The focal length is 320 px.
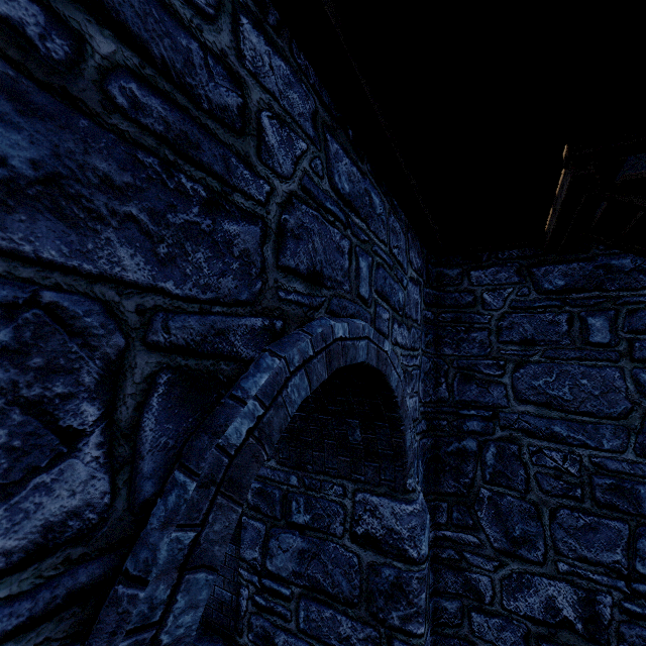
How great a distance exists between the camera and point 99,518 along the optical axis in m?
0.89

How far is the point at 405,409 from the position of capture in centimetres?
331

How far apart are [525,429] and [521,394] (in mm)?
459

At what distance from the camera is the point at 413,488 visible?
11.2 ft

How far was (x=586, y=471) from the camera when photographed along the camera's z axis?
3938 millimetres

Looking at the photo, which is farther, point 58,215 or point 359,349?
point 359,349

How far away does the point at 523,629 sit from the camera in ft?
13.2

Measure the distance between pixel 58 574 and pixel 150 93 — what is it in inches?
54.7

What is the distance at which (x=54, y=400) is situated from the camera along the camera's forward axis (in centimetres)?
80

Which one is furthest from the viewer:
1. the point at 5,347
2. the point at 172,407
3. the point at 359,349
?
the point at 359,349

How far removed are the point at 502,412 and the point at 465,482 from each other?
1.12 m

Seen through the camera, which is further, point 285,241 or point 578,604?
point 578,604

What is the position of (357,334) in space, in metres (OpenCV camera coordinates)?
(0.24, 0.08, 2.24)

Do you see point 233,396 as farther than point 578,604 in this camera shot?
No

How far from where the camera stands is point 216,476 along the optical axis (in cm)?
112

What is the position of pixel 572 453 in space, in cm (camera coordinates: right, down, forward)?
(311, 163, 402)

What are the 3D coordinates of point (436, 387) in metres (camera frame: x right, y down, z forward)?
(1.68, 0.95, 4.79)

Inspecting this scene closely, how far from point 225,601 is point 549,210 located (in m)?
6.38

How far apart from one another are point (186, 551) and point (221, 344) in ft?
2.26

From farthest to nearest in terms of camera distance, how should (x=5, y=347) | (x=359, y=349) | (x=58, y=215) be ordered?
(x=359, y=349), (x=58, y=215), (x=5, y=347)

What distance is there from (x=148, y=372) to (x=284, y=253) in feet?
2.93

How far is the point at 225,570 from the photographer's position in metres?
4.40

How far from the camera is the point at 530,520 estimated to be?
4141mm
